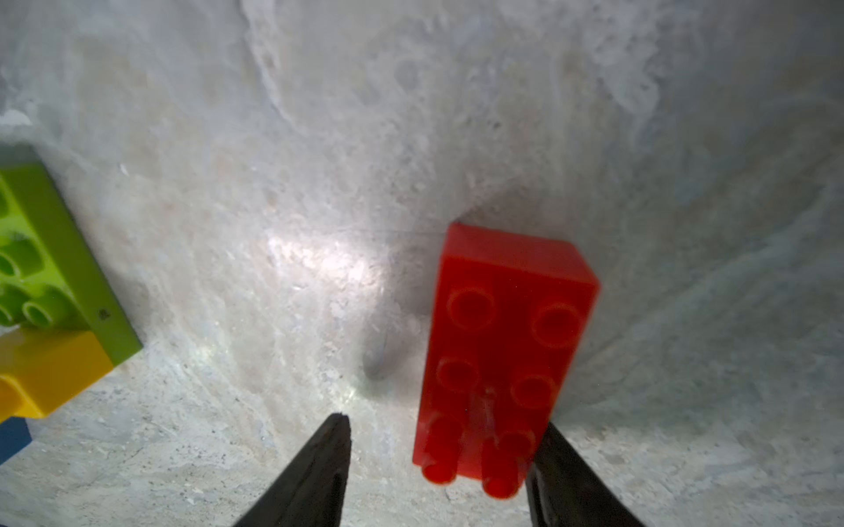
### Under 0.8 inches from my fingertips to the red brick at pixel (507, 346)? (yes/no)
no

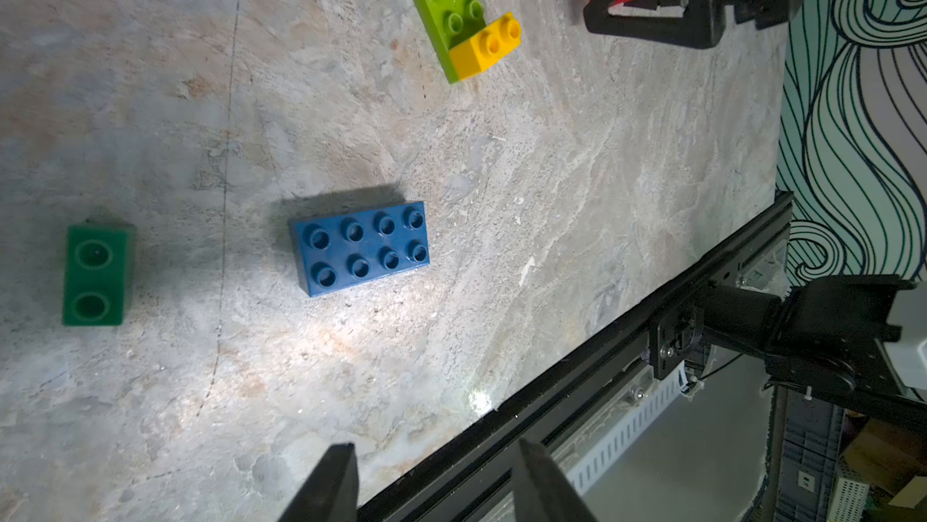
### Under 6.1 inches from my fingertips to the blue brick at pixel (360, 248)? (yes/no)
yes

